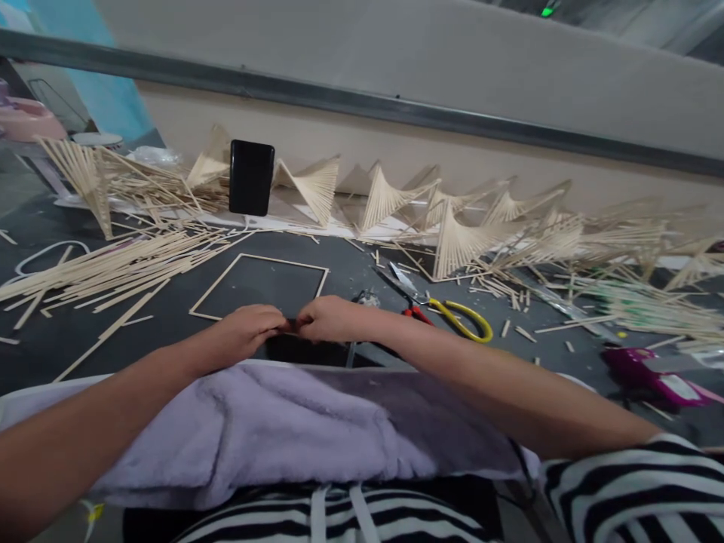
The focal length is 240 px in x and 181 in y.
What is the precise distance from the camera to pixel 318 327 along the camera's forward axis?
25.2 centimetres

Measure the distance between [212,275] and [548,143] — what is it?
28.21 inches

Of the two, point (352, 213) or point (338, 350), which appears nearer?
point (338, 350)

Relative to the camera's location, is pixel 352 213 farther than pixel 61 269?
Yes

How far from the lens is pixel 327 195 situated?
1.633 ft

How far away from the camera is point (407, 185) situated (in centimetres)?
61.8

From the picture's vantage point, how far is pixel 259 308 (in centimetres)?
28.1

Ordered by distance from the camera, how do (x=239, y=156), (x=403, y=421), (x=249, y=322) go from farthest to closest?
1. (x=239, y=156)
2. (x=403, y=421)
3. (x=249, y=322)

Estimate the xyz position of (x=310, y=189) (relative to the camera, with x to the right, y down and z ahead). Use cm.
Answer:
(-10.6, -22.1, 47.1)

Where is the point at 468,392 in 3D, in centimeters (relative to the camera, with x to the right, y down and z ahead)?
(9.1, 14.2, 23.8)

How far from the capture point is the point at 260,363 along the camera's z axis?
0.271m

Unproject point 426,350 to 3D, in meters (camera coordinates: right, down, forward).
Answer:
(0.056, 0.096, 0.237)

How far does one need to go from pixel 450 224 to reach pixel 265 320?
1.291 ft

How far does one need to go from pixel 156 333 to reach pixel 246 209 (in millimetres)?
321

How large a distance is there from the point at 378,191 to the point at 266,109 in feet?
0.953

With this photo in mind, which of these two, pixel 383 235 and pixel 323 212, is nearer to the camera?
pixel 323 212

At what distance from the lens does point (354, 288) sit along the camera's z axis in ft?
1.393

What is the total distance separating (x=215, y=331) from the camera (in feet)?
0.749

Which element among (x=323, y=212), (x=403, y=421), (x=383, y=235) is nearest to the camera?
(x=403, y=421)

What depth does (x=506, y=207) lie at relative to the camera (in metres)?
0.660

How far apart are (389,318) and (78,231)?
1.782ft

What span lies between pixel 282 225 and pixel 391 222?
27.1cm

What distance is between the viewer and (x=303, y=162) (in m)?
0.498
